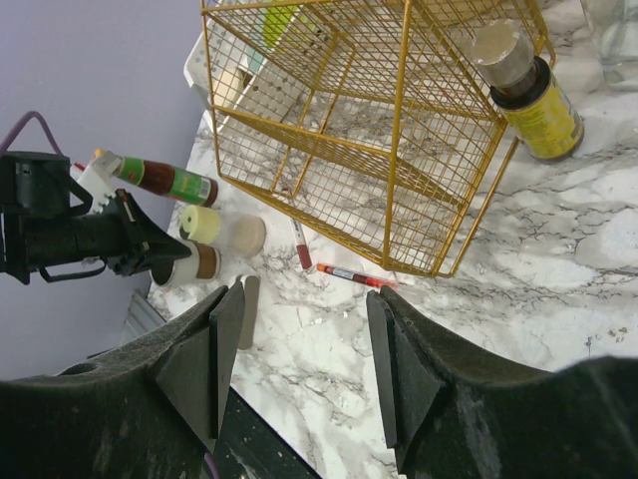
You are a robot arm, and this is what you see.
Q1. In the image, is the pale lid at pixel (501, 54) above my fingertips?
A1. Yes.

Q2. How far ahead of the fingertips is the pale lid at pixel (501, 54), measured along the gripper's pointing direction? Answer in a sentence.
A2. Only counting the approach direction, the pale lid at pixel (501, 54) is forward of the fingertip plane by 13.6 cm.

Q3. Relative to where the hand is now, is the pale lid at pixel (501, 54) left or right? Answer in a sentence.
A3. To line up with the pale lid at pixel (501, 54), the gripper must shift right.

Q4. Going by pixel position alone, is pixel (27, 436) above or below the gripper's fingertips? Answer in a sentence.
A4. Pixel (27, 436) appears below the gripper's fingertips in the photo.

